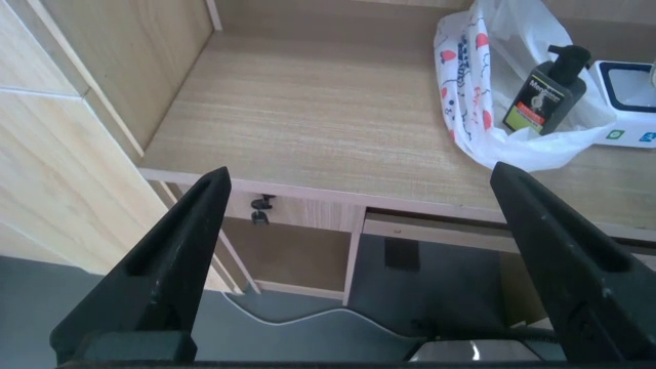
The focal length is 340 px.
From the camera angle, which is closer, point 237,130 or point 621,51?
point 237,130

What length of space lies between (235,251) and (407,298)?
1.948 ft

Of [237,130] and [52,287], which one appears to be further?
[52,287]

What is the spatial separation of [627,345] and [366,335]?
1.028m

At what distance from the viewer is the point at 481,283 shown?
1.099 m

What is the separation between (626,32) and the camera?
67.5 cm

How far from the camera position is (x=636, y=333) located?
0.066 m

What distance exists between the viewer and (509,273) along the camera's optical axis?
1.047 meters

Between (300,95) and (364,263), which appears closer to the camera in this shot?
(300,95)

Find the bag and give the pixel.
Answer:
[482, 92]

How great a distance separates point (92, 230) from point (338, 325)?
2.329 feet

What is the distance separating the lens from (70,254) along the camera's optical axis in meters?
0.911

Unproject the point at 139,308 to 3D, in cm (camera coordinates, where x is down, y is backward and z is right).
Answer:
(2.6, -7.2, -4.0)

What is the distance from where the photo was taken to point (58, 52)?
343mm

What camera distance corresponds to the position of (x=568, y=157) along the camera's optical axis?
418mm

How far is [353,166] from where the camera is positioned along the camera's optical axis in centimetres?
47.1

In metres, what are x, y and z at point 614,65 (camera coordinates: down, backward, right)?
(-0.184, -0.488, 0.433)

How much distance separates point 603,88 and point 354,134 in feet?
1.188
